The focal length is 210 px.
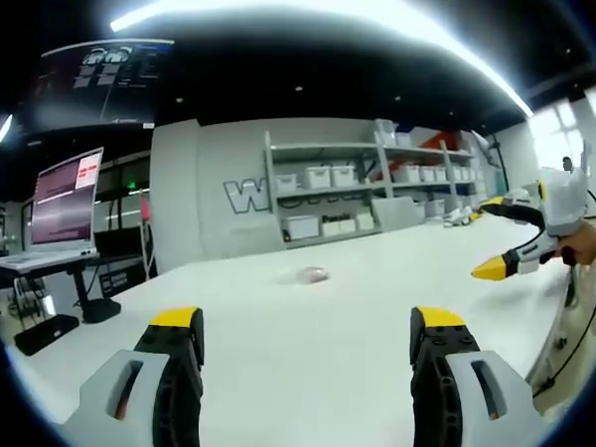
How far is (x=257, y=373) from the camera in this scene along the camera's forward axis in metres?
0.16

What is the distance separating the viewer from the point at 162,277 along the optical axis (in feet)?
2.19

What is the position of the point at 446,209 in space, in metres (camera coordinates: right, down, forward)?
(2.749, -0.256, 3.205)

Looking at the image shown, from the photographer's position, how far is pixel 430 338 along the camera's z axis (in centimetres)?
6.7

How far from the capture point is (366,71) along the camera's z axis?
2.21 meters

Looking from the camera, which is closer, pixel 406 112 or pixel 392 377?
pixel 392 377

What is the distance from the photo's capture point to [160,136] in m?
2.44

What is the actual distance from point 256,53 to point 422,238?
2.44m

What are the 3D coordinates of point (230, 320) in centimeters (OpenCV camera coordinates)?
(-10.4, 14.8, 28.8)

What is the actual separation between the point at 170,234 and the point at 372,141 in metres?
3.31

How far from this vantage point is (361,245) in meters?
0.92

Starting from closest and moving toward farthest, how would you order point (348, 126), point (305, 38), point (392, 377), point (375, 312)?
point (392, 377) < point (375, 312) < point (305, 38) < point (348, 126)

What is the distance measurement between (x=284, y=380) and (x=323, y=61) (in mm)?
2859

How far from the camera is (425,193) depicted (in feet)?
11.13

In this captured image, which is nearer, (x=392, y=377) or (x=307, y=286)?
(x=392, y=377)

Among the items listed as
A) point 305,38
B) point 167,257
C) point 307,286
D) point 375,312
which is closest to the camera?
point 375,312

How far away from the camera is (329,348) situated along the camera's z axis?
0.19 meters

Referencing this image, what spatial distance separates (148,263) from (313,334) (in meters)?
2.80

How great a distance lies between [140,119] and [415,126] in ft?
15.62

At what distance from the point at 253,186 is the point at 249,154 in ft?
1.56

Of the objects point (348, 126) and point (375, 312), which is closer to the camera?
point (375, 312)

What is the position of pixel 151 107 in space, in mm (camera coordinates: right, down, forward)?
(-2062, -1588, 2072)

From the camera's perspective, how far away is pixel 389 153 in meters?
2.99
